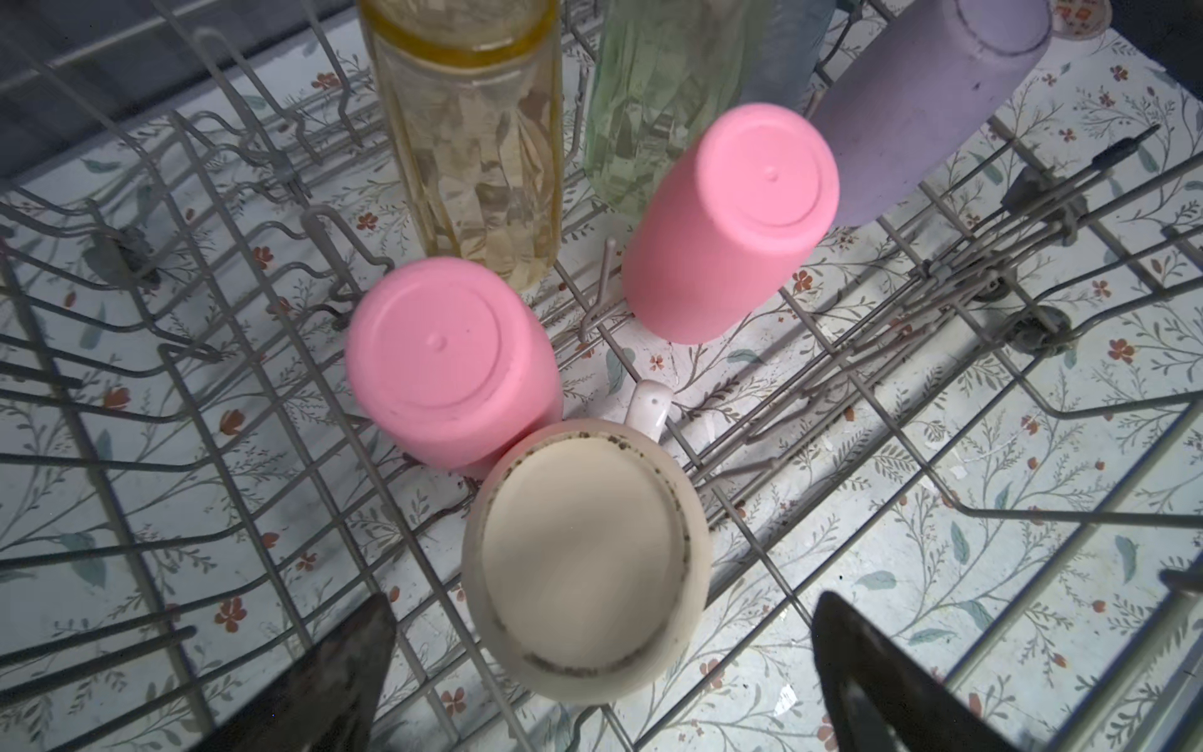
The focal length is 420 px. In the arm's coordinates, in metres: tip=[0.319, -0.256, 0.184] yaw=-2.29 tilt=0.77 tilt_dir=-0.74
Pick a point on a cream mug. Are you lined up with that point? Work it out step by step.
Cream mug: at (586, 539)
Going straight down, the gripper lands at: (595, 594)
Error right in the picture ≈ -0.003 m
Error up in the picture ≈ 0.014 m
Picture right, in the arm's axes = (cos(yaw), sin(yaw)) = (cos(-2.29), sin(-2.29)) = (-0.659, -0.752)
Picture up, in the arm's axes = (-sin(yaw), cos(yaw)) = (0.752, -0.659)
Move = error right × picture right + error up × picture up = -0.003 × (-0.659, -0.752) + 0.014 × (0.752, -0.659) = (0.013, -0.007) m
Goal = tip + move = (0.319, -0.256) + (0.013, -0.007) = (0.332, -0.263) m
Length of the move = √(0.013² + (-0.007)²) = 0.015 m
Lined up (within 0.02 m)? 0.015 < 0.02, so yes
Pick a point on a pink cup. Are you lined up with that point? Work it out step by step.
Pink cup: at (741, 212)
Going straight down, the gripper lands at: (595, 594)
Error right in the picture ≈ 0.054 m
Error up in the picture ≈ 0.120 m
Picture right, in the arm's axes = (cos(yaw), sin(yaw)) = (cos(-2.29), sin(-2.29)) = (-0.659, -0.752)
Picture up, in the arm's axes = (-sin(yaw), cos(yaw)) = (0.752, -0.659)
Move = error right × picture right + error up × picture up = 0.054 × (-0.659, -0.752) + 0.120 × (0.752, -0.659) = (0.055, -0.120) m
Goal = tip + move = (0.319, -0.256) + (0.055, -0.120) = (0.374, -0.376) m
Length of the move = √(0.055² + (-0.120)²) = 0.132 m
Lined up (within 0.02 m)? 0.132 ≥ 0.02, so no
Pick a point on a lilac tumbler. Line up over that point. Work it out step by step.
Lilac tumbler: at (950, 58)
Going straight down, the gripper lands at: (595, 594)
Error right in the picture ≈ 0.153 m
Error up in the picture ≈ 0.195 m
Picture right, in the arm's axes = (cos(yaw), sin(yaw)) = (cos(-2.29), sin(-2.29)) = (-0.659, -0.752)
Picture up, in the arm's axes = (-sin(yaw), cos(yaw)) = (0.752, -0.659)
Move = error right × picture right + error up × picture up = 0.153 × (-0.659, -0.752) + 0.195 × (0.752, -0.659) = (0.046, -0.244) m
Goal = tip + move = (0.319, -0.256) + (0.046, -0.244) = (0.365, -0.500) m
Length of the move = √(0.046² + (-0.244)²) = 0.248 m
Already lined up (within 0.02 m)? 0.248 ≥ 0.02, so no
